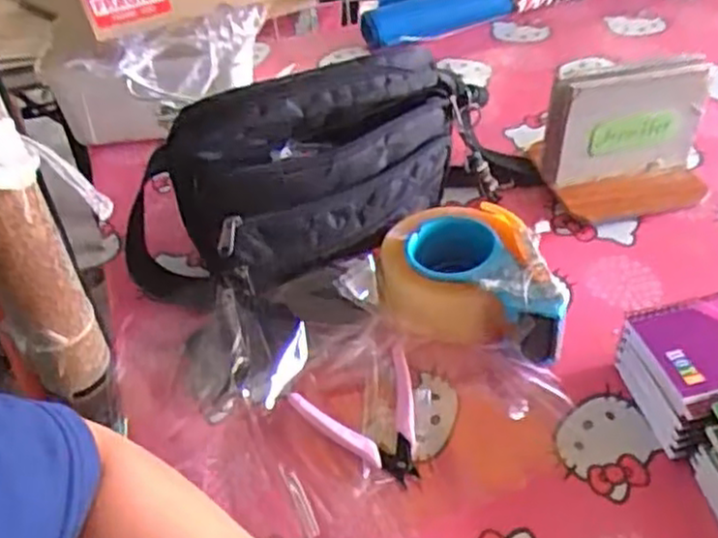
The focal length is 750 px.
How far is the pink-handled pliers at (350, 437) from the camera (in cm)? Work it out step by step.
Edges: (288, 395), (418, 477)
True size across the line of sight: about 11.7 cm
Size in the image = sqrt((418 - 288)^2 + (477 - 395)^2) = 154 px
Depth = focal length * true size / size in the image = 750 * 11.7 / 154 = 57.0 cm
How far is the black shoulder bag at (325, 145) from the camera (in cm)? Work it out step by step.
Edges: (124, 246), (478, 145)
True size across the line of sight: about 32.8 cm
Size in the image = sqrt((478 - 124)^2 + (246 - 145)^2) = 368 px
Depth = focal length * true size / size in the image = 750 * 32.8 / 368 = 66.8 cm
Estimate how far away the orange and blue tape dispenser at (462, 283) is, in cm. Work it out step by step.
Edges: (377, 289), (569, 291)
True size across the line of sight: about 16.4 cm
Size in the image = sqrt((569 - 377)^2 + (291 - 289)^2) = 192 px
Depth = focal length * true size / size in the image = 750 * 16.4 / 192 = 64.1 cm
